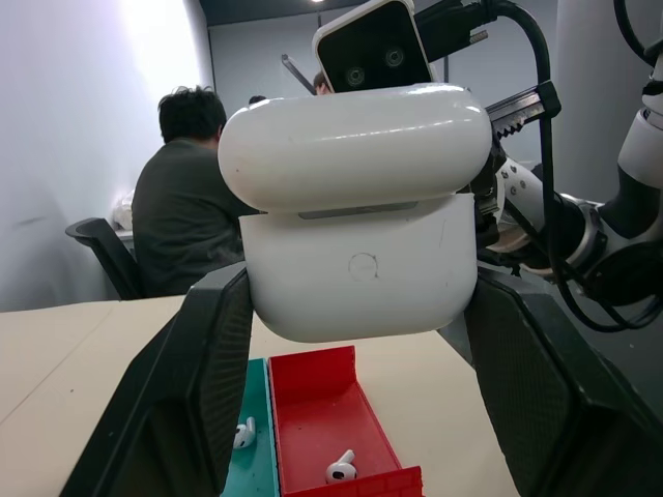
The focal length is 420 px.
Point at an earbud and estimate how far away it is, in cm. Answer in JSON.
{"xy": [339, 471], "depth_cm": 25.8}
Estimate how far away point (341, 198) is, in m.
0.079
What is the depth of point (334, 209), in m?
0.087
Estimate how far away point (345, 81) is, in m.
0.176
